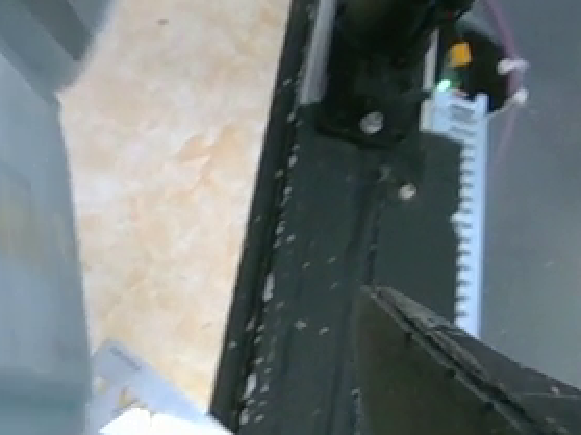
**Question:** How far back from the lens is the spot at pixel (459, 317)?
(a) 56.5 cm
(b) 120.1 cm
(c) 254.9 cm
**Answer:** a

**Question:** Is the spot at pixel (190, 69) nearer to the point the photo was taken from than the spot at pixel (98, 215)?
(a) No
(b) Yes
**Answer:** a

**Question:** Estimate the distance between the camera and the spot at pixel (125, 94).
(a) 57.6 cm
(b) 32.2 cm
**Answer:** a

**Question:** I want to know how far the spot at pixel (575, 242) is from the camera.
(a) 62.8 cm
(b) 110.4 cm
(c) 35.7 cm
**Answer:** a

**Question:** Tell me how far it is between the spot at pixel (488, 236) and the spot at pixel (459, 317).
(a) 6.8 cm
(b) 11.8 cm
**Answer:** a

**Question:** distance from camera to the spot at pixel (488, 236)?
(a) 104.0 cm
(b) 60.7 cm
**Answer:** b

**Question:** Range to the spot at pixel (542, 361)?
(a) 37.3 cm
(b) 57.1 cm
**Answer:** b

